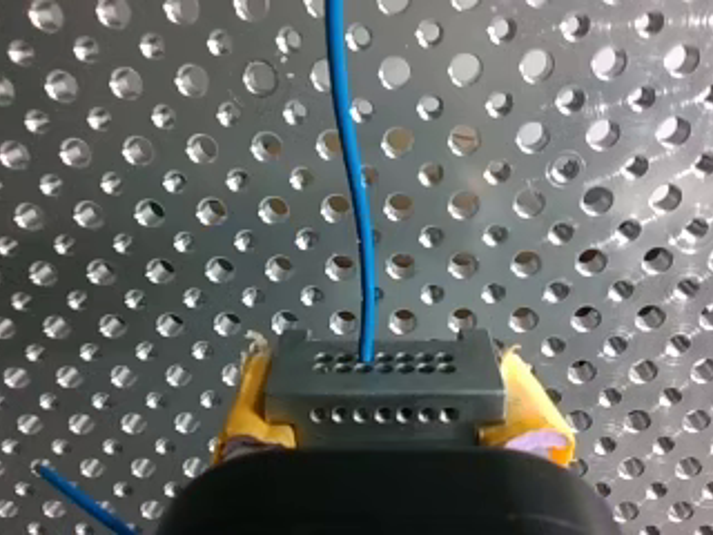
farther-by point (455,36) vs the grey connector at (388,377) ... 6.7 cm
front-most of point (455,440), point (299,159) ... point (455,440)
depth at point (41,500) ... 26.7 cm
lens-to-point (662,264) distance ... 21.3 cm
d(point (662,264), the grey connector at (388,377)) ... 12.9 cm
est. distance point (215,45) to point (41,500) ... 19.0 cm
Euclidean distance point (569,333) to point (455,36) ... 10.2 cm
